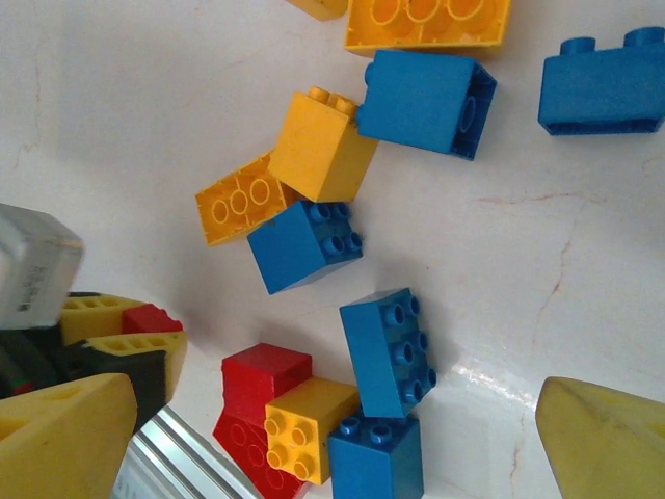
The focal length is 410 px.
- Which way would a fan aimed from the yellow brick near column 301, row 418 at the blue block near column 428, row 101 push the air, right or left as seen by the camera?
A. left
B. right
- B
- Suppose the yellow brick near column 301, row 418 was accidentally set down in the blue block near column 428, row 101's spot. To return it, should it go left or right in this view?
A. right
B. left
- B
